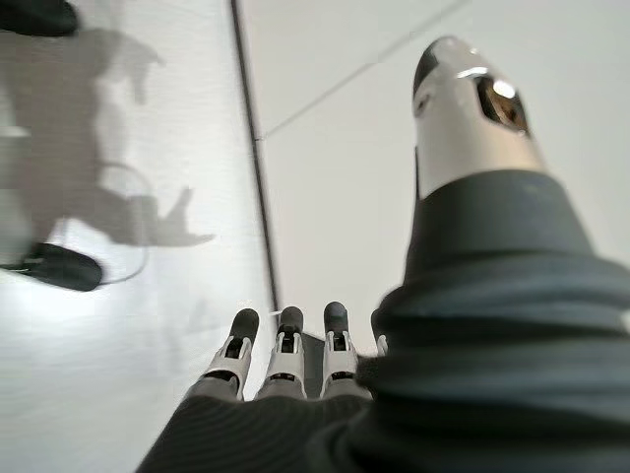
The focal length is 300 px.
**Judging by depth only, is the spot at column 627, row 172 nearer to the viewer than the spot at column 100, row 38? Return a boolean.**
True

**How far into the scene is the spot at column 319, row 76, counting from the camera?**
The spot at column 319, row 76 sits about 42.9 cm away.

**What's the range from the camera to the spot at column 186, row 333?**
I'd say 54.3 cm.

